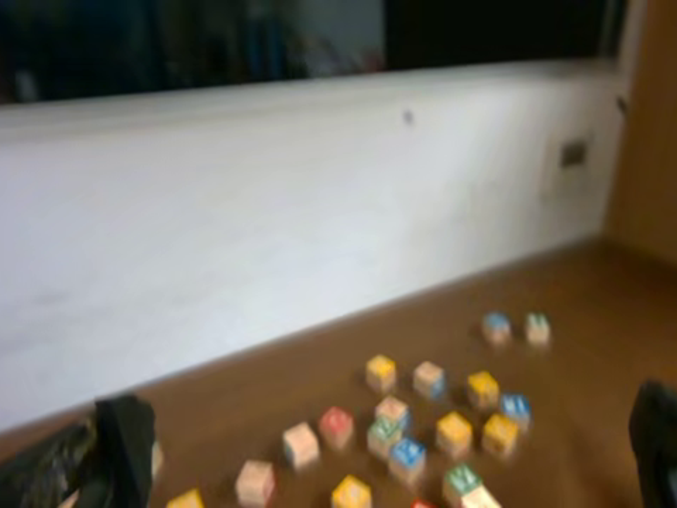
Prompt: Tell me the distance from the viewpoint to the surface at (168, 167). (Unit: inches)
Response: 23.6 in

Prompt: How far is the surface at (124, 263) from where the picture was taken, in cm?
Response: 61.7 cm

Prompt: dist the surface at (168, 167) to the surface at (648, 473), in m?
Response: 0.604 m

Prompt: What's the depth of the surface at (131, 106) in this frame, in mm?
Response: 560 mm

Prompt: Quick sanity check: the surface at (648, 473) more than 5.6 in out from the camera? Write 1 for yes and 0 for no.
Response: 0

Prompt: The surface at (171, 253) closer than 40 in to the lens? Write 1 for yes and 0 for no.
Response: 1

